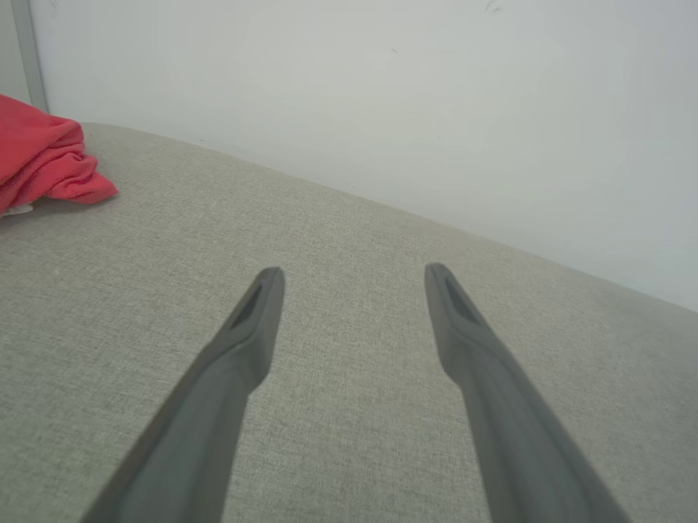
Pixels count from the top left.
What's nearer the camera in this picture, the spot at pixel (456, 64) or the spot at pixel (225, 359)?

spot at pixel (225, 359)

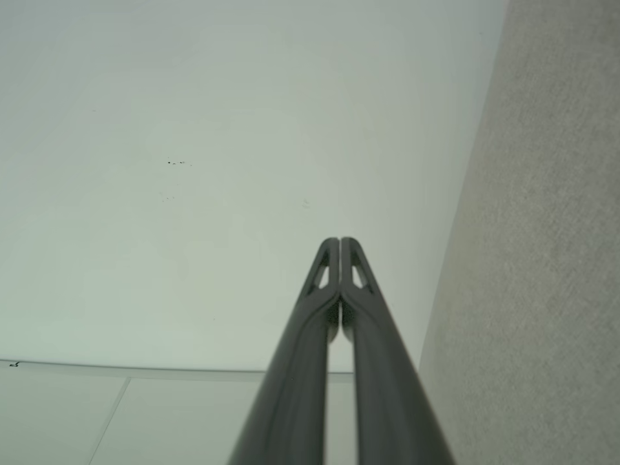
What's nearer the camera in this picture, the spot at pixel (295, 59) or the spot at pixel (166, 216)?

spot at pixel (295, 59)

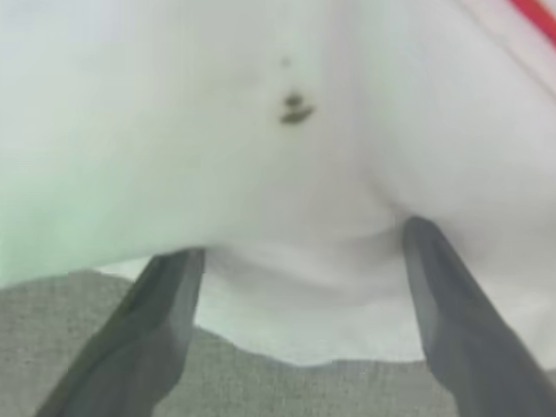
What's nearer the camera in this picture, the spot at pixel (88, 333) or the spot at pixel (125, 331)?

spot at pixel (125, 331)

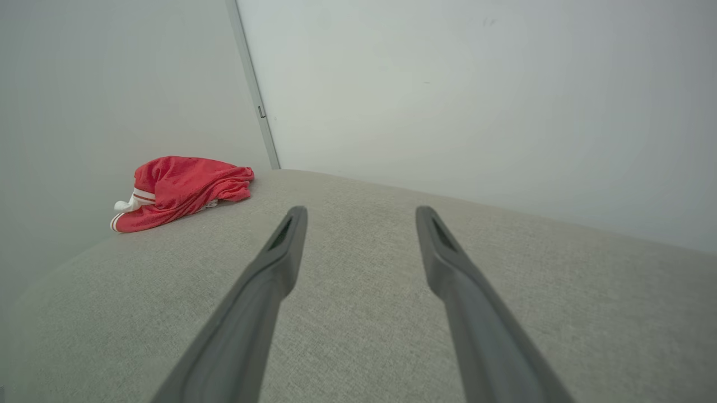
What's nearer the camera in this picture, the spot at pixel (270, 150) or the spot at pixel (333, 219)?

spot at pixel (333, 219)

